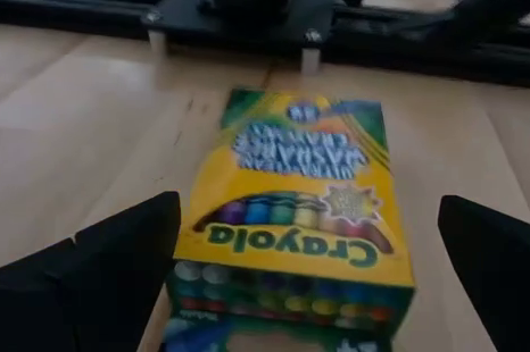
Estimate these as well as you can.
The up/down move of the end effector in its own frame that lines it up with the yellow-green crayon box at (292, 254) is 0.9 cm down.
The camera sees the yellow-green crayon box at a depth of 10.6 cm.
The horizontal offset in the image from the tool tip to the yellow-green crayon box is 0.7 cm left.
